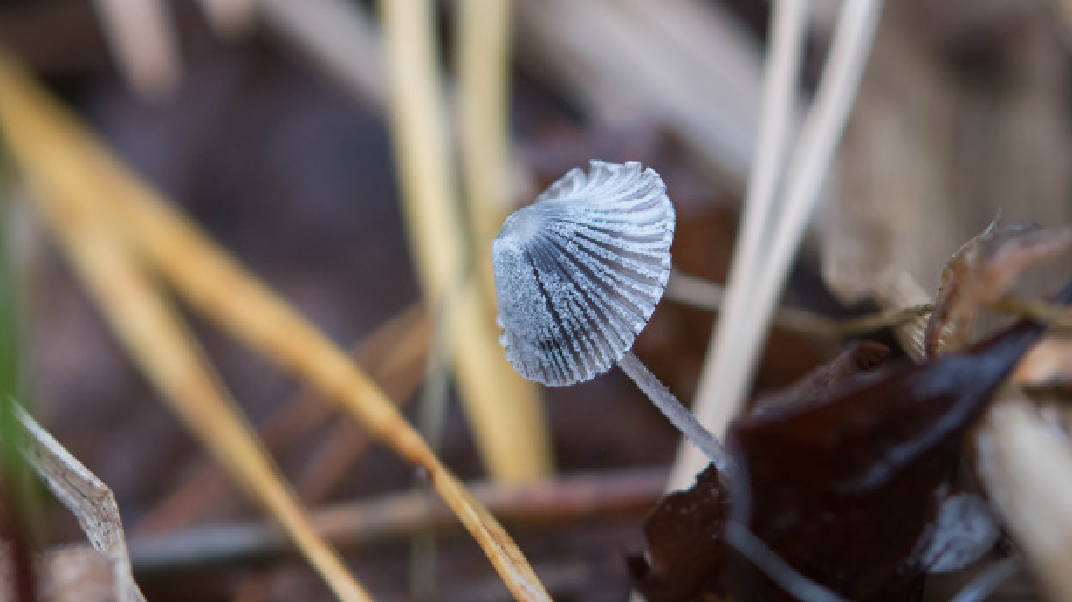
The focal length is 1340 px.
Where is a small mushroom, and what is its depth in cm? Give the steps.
Position in the image: (590, 283)
Endpoints: (566, 175), (720, 472)
Span in the image = √((720 - 566)² + (472 - 175)²) = 335 px
Physical span ≈ 1.3 cm
Depth = focal length × physical span / span in the image = 1340 × 1.3 / 335 = 5.2 cm
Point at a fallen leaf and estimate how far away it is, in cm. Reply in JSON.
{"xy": [840, 529], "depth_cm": 4.8}
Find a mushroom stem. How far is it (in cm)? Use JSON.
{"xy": [676, 412], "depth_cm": 5.3}
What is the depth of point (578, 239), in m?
0.052
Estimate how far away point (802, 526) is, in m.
0.048
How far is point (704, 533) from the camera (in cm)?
5.3
